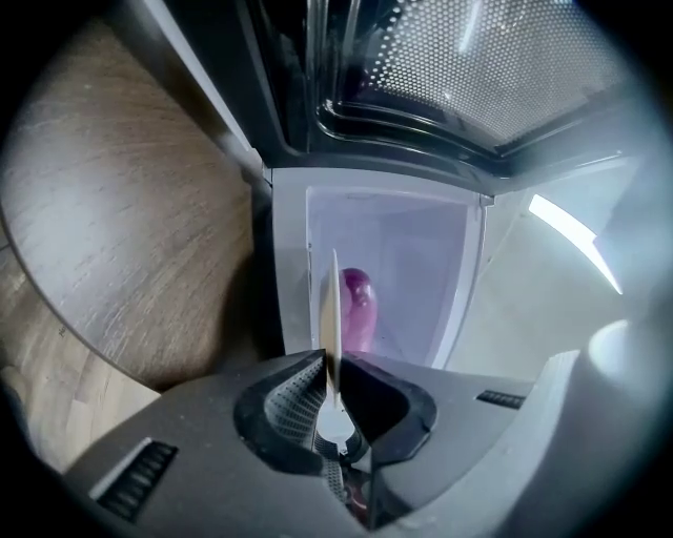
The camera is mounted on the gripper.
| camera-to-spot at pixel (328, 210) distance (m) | 0.36 |
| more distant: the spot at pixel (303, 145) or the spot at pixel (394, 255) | spot at pixel (394, 255) |
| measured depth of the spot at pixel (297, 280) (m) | 0.14 |
